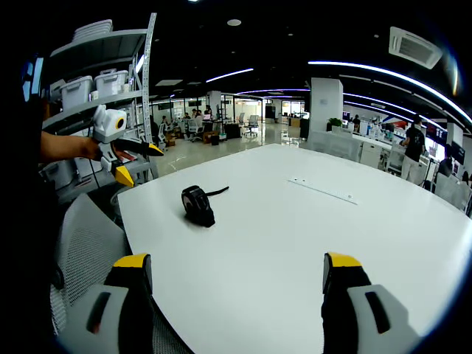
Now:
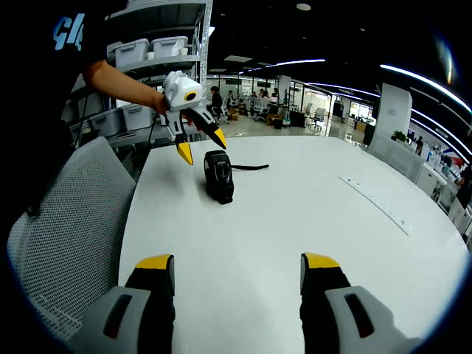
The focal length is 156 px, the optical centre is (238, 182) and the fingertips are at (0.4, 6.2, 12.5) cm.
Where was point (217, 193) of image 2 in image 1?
[202, 220]
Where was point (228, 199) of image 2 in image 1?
[212, 222]
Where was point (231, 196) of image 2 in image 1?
[214, 219]
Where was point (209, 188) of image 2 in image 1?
[193, 217]
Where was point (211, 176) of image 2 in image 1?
[193, 208]
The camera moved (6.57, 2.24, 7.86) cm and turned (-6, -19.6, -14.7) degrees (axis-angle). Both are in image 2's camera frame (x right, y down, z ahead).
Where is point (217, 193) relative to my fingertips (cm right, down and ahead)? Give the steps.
In image 1: (202, 220)
Lens distortion: too large to triangulate
Depth by eye: about 30.1 cm
Right of the camera = (x - centre x) * depth / focal length = (217 - 238) * 30.1 / 156 = -4.1 cm
Down from the camera = (y - centre y) * depth / focal length = (193 - 182) * 30.1 / 156 = 2.1 cm
From the fingertips = (right, down, depth) - fingertips = (-4.1, 2.1, 30.1) - (0.4, 6.2, 12.5) = (-4.5, -4.1, 17.6) cm
If I closed now, would that point be between the fingertips? no
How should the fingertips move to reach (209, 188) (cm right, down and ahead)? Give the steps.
In image 1: (193, 217)
Lens distortion: too large to triangulate
Depth by eye: about 33.1 cm
Right of the camera = (x - centre x) * depth / focal length = (209 - 238) * 33.1 / 156 = -6.2 cm
Down from the camera = (y - centre y) * depth / focal length = (188 - 182) * 33.1 / 156 = 1.3 cm
From the fingertips = (right, down, depth) - fingertips = (-6.2, 1.3, 33.1) - (0.4, 6.2, 12.5) = (-6.6, -4.9, 20.6) cm
If I closed now, would that point be between the fingertips? no
